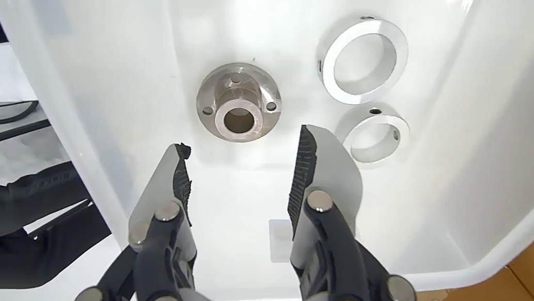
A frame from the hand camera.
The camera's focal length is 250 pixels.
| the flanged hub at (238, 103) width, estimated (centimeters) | 6 |
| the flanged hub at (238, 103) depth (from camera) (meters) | 0.15 |
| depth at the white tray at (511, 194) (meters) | 0.17 |
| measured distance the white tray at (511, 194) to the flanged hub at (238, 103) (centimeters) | 21 |
